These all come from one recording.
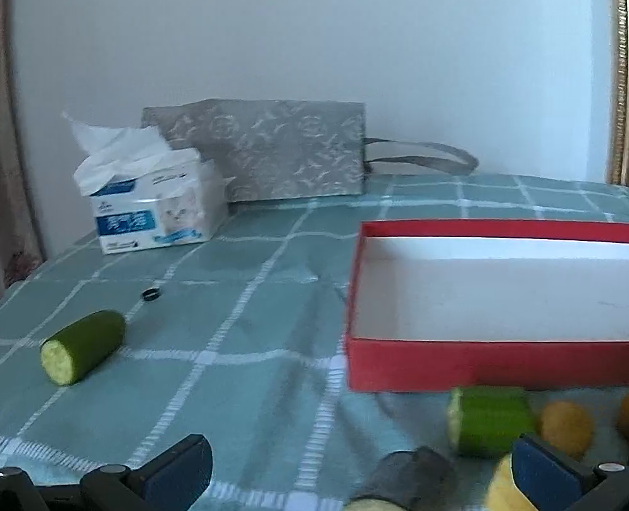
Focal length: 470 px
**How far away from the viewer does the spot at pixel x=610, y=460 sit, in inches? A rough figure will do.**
7

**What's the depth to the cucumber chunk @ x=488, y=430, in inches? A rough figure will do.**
7

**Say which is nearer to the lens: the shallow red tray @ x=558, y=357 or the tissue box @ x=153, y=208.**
shallow red tray

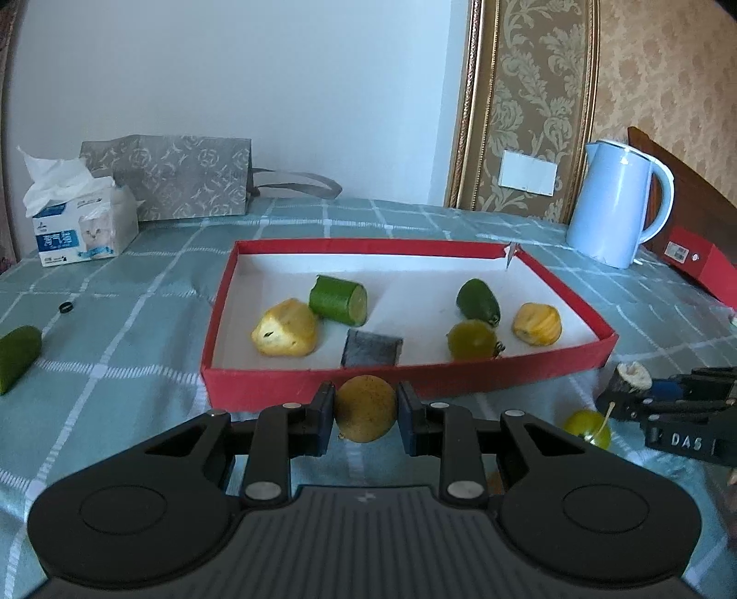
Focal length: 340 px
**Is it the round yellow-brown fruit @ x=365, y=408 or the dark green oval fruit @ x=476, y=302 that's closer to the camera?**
round yellow-brown fruit

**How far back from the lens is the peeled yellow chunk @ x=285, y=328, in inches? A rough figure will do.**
8

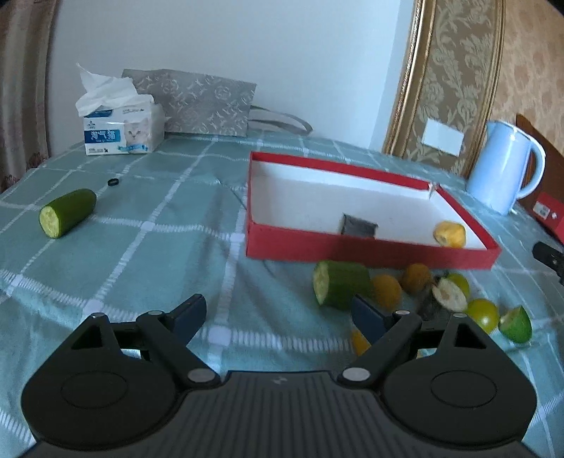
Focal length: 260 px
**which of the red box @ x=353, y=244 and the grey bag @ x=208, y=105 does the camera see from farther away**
grey bag

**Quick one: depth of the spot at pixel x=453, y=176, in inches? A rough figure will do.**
27

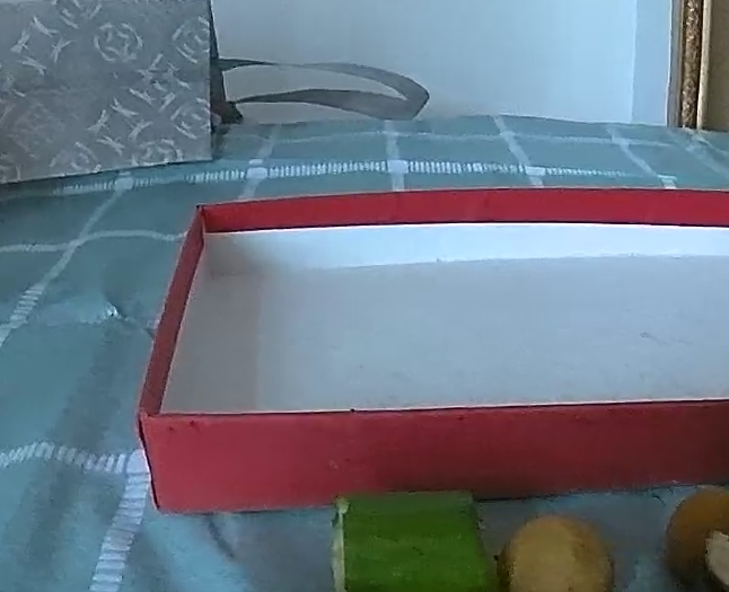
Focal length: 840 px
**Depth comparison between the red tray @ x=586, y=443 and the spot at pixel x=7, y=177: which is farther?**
spot at pixel x=7, y=177

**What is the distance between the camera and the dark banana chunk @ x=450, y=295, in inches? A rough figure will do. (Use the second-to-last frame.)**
7

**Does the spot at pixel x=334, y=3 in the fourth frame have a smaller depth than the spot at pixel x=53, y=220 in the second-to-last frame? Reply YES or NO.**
NO.

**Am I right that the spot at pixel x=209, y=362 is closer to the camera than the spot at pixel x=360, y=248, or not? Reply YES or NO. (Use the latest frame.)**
YES.

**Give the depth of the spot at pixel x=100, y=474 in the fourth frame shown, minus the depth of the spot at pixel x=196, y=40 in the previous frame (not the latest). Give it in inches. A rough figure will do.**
-14

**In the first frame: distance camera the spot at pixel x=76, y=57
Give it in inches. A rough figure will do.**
35

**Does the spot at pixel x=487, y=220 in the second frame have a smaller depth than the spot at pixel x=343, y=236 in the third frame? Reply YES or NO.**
NO.

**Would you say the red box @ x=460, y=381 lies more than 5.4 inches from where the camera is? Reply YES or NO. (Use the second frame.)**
YES.

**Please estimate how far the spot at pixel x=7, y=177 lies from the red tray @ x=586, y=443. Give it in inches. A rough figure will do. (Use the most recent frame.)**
18

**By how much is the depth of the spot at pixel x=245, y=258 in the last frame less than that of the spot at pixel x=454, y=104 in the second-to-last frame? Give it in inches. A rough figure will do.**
10

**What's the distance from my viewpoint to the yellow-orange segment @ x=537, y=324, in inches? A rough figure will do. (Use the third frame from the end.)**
10

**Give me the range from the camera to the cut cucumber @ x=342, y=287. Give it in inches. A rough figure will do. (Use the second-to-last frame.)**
7

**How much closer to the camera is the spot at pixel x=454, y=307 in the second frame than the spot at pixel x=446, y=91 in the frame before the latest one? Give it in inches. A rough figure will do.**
13

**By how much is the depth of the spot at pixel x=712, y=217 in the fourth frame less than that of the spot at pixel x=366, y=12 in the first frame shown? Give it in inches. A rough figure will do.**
14

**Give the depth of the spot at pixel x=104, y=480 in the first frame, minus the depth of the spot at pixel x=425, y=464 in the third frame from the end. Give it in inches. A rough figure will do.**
-3

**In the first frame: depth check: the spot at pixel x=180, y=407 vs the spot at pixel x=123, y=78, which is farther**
spot at pixel x=123, y=78

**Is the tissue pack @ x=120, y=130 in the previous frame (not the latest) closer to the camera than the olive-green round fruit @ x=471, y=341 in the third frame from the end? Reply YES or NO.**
NO.

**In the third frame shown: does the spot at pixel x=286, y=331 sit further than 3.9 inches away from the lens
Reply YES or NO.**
YES.

